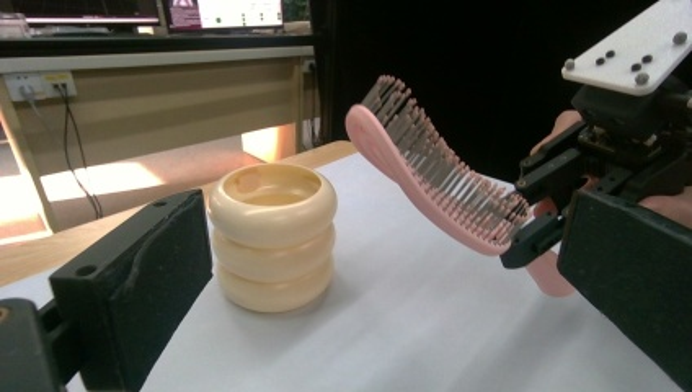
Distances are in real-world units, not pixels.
The spot at pixel (666, 93) and the spot at pixel (309, 182) are two hundred forty-three millimetres apart.
The estimated depth of the spot at pixel (224, 26) from the camera is one thousand eight hundred thirty-two millimetres.
The estimated depth of the spot at pixel (666, 93) from the camera is one hundred ninety-one millimetres.
